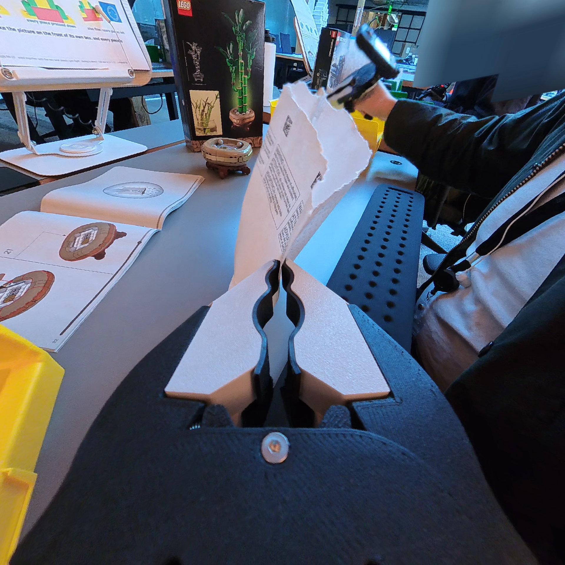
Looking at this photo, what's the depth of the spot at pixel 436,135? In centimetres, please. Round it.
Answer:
Roughly 50 centimetres.
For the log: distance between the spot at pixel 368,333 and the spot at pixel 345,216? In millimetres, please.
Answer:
~382 millimetres
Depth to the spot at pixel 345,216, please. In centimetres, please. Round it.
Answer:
I'd estimate 43 centimetres.
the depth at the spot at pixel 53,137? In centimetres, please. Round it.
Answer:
It's 216 centimetres away.
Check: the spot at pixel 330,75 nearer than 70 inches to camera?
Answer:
yes
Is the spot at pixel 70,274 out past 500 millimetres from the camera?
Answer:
no
